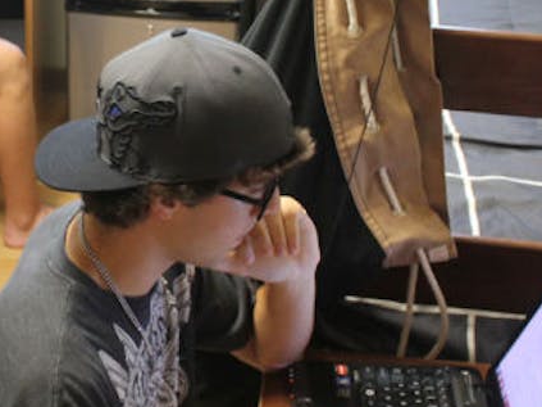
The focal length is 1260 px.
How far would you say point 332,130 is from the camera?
5.63 ft

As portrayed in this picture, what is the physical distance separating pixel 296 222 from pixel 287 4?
0.32 meters

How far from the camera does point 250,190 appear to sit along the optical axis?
1.36 meters

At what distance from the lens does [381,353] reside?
186 cm

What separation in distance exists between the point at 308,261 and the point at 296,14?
1.10ft

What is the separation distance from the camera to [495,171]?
7.91ft

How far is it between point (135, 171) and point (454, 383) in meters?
0.59

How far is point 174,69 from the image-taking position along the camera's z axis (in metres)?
1.30

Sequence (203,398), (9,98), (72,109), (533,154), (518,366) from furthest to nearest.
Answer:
(72,109) > (9,98) > (533,154) > (203,398) > (518,366)

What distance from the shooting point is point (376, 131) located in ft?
5.54

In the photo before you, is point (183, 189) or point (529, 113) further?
point (529, 113)

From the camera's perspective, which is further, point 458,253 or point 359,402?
point 458,253

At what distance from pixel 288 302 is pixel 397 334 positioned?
11.8 inches

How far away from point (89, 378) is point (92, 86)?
2.46 m

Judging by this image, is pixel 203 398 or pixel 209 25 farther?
pixel 209 25

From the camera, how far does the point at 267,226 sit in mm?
1606

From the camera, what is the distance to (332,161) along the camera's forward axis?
1.77 m

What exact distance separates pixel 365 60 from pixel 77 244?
19.1 inches

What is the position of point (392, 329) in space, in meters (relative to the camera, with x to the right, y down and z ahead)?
(0.18, 0.19, 1.90)

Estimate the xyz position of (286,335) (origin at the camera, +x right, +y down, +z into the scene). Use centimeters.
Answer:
(2, 17, 166)

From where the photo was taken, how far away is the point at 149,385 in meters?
1.48

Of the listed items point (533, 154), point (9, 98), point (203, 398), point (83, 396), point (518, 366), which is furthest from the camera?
point (9, 98)

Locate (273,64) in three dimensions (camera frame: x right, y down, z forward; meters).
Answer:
(0.00, -0.19, 1.74)
